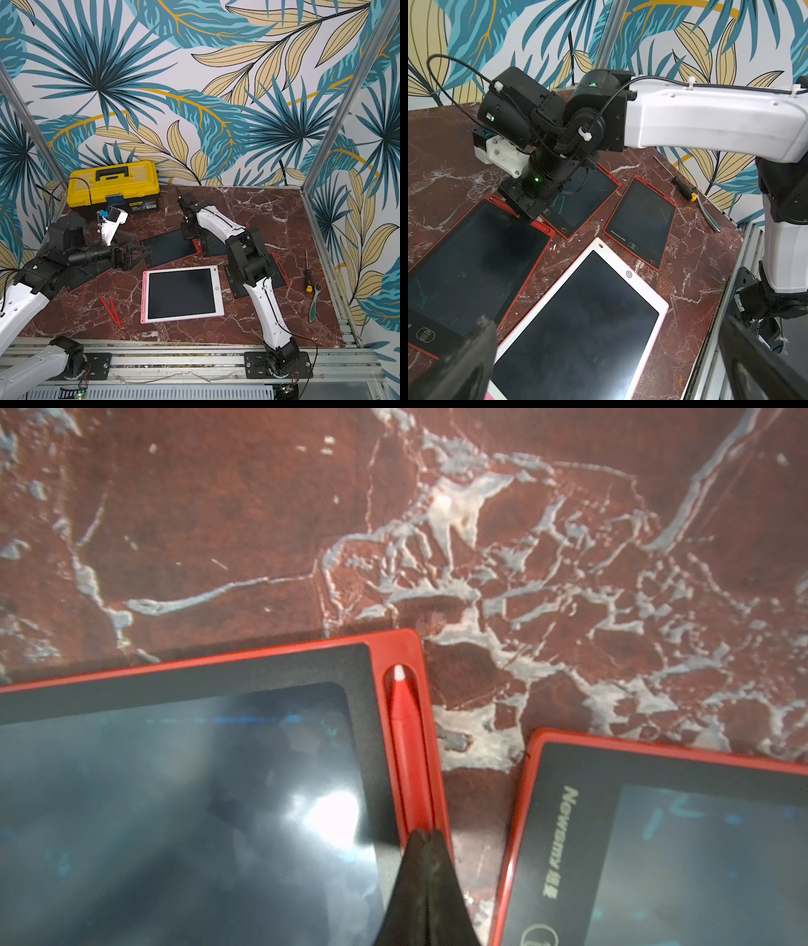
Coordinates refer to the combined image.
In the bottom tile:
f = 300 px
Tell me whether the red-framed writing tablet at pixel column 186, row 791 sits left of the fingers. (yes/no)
yes
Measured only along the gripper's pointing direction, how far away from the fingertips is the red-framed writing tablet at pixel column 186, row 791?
The approach depth from the fingertips to the red-framed writing tablet at pixel column 186, row 791 is about 1 cm.
